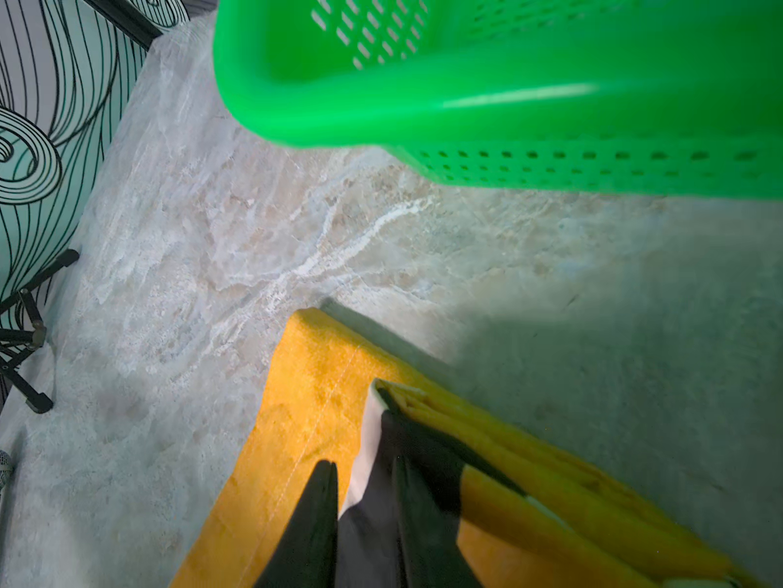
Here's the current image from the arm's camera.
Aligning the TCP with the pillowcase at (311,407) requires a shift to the left.
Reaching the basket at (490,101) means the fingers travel 2.5 cm right, 9.0 cm up and 0.6 cm forward.
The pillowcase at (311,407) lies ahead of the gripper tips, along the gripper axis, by 5.8 cm.
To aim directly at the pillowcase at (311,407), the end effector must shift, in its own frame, down.
